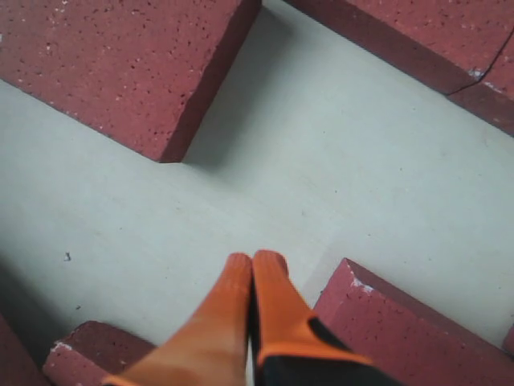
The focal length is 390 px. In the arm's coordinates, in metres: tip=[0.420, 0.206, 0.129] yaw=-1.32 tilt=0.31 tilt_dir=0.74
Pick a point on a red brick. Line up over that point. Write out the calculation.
Red brick: at (97, 350)
Where the gripper would land: (283, 206)
Error right in the image ≈ -0.107 m
Error up in the image ≈ -0.085 m
Image right, in the arm's axes = (cos(yaw), sin(yaw)) = (cos(-1.32), sin(-1.32)) = (0.248, -0.969)
Image up, in the arm's axes = (-sin(yaw), cos(yaw)) = (0.969, 0.248)
Move = error right * image right + error up * image up = -0.107 * (0.248, -0.969) + (-0.085) * (0.969, 0.248) = (-0.109, 0.083) m
New position = tip + move = (0.420, 0.206) + (-0.109, 0.083) = (0.311, 0.289) m
Distance to move = sqrt((-0.109)^2 + 0.083^2) = 0.137 m
Lined up before the move (within 0.02 m)? 0.137 >= 0.02, so no
